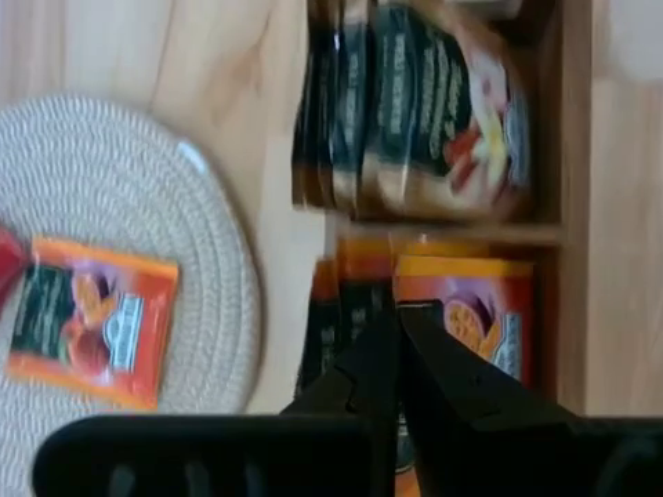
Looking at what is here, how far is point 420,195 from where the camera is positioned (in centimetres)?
11.8

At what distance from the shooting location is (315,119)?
121 mm

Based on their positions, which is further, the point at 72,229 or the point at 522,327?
the point at 72,229

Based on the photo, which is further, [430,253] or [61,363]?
[61,363]

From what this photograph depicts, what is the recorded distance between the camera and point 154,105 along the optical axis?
21.4 centimetres

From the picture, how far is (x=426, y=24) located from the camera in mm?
120

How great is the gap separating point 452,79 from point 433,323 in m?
0.07

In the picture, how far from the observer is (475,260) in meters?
0.13

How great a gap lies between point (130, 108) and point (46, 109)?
0.151ft

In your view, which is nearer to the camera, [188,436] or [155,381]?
[188,436]

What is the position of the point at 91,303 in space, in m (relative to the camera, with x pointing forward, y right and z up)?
(0.205, -0.106, -0.024)

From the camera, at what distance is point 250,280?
0.19 m

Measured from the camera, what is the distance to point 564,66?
126mm

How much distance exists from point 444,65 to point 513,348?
0.278 feet

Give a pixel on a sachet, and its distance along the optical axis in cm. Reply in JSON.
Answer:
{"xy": [468, 311], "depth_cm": 12.6}

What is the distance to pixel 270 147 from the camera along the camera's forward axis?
0.654 ft

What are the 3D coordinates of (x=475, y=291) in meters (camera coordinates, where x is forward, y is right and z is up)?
(0.127, 0.042, -0.013)

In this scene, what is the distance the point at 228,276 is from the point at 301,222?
0.04m
